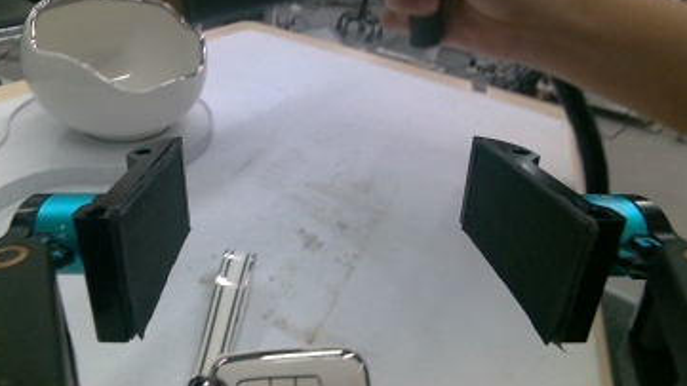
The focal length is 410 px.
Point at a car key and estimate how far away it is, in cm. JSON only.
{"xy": [231, 288], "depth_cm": 21.3}
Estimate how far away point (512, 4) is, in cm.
26.8
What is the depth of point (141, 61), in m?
0.377
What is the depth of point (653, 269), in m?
0.066
